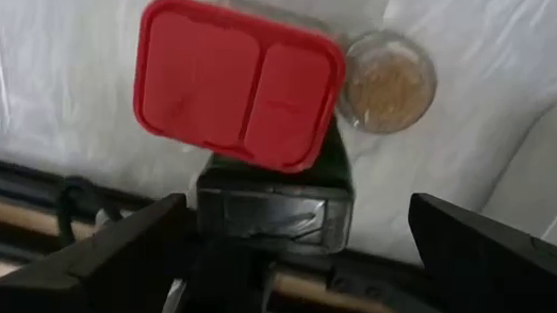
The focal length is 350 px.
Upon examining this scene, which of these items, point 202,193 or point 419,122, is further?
point 419,122

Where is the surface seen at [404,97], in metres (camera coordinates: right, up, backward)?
(0.046, 0.022, -0.127)

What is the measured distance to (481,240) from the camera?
3.03 inches

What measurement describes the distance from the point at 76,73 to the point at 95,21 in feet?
0.11

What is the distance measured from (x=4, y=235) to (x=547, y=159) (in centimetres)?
31.7

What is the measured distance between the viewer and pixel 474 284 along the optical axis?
0.264ft

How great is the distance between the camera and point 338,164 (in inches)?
5.01

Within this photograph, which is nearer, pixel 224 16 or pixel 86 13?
pixel 224 16

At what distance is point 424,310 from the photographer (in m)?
0.20

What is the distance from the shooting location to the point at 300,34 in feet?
0.32

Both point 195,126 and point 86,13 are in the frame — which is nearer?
point 195,126

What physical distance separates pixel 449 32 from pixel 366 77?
0.253ft

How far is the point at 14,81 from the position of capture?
197 millimetres

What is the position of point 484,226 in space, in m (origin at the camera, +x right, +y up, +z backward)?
(0.048, -0.016, -0.082)

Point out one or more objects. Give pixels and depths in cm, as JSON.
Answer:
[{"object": "tan-topped jar", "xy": [385, 83], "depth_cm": 12.5}, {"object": "red-topped tin", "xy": [235, 84], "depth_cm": 10.4}]

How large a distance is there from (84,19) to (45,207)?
119 mm

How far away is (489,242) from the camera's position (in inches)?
2.95

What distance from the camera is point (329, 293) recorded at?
0.747 feet
